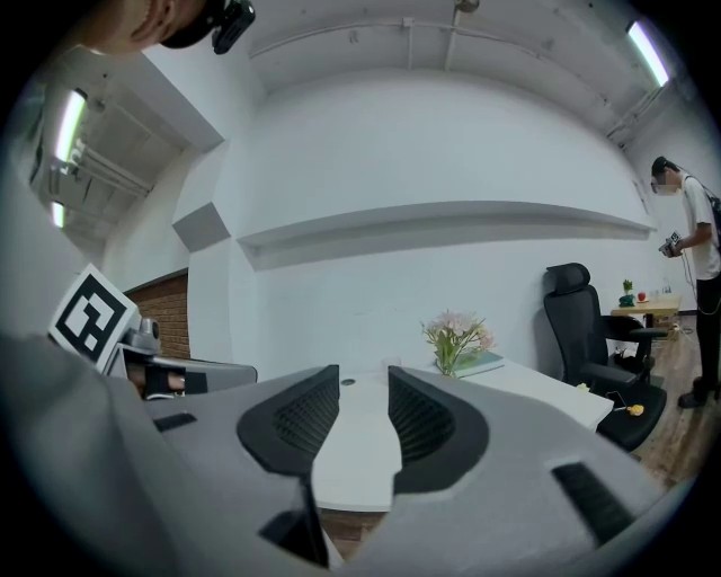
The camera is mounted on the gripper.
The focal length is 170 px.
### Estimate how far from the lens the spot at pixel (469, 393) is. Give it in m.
0.062

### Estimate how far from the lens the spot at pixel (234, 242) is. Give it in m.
0.792

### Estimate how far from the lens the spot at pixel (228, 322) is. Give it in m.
0.703

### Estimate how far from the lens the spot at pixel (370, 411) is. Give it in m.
0.453

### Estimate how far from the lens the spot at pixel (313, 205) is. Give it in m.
0.765

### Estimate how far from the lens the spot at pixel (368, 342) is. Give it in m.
0.806

